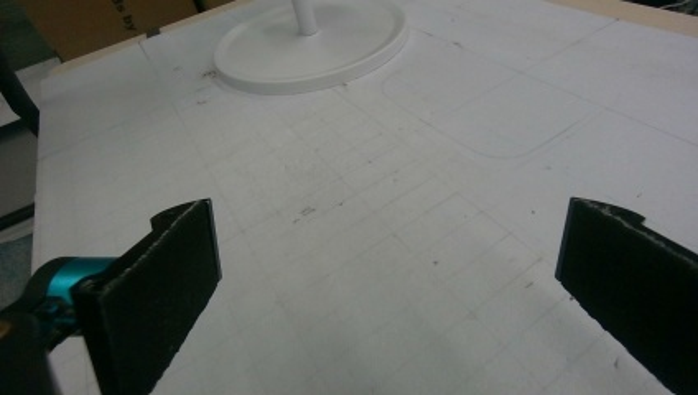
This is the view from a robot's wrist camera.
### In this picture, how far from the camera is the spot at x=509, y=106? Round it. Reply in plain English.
26 cm.

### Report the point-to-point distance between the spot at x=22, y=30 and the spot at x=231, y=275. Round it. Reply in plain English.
276 cm

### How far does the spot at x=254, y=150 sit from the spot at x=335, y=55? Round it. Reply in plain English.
Close to 13 cm.

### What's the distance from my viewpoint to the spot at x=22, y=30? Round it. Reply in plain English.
204 cm.

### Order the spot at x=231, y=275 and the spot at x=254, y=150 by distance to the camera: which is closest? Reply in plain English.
The spot at x=231, y=275 is closer.

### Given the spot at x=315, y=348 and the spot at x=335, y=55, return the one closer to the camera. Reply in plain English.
The spot at x=315, y=348.

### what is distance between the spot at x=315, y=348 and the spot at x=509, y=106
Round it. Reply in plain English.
~22 cm

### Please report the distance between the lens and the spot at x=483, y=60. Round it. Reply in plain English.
Approximately 31 cm.

